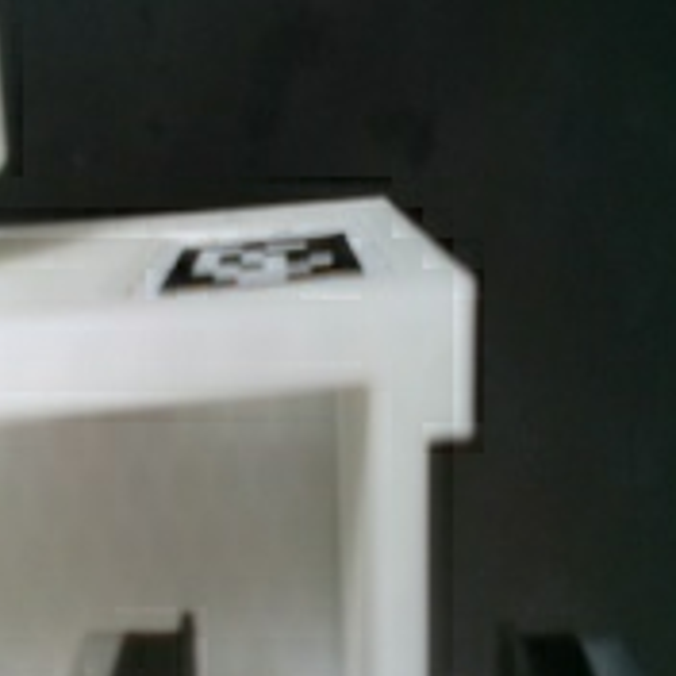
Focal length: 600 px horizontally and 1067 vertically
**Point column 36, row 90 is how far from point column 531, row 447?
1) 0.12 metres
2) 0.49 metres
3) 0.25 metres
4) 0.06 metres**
1

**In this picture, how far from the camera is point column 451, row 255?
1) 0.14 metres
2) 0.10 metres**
1

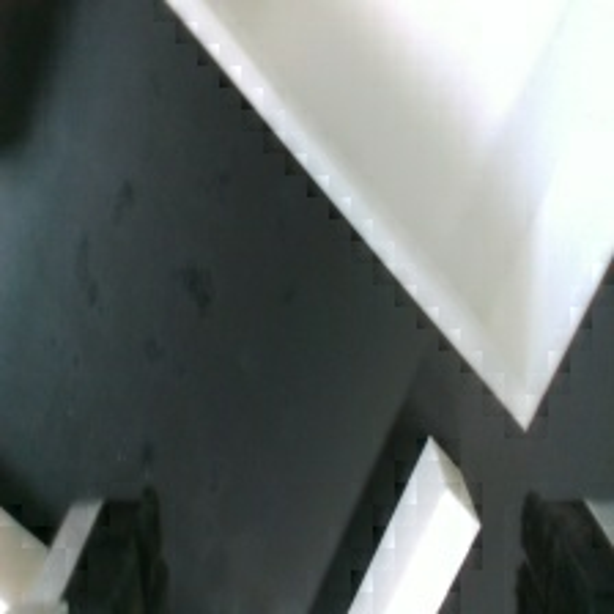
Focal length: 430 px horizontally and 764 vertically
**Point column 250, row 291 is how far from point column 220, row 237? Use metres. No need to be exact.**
0.02 metres

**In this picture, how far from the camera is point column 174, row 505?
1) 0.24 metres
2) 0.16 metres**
1

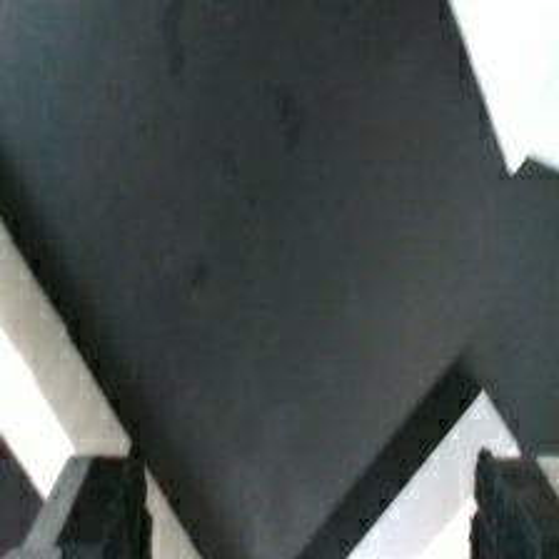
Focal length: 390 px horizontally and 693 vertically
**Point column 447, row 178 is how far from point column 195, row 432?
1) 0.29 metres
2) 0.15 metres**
2

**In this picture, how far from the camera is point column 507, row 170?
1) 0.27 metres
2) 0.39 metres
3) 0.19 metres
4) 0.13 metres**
3

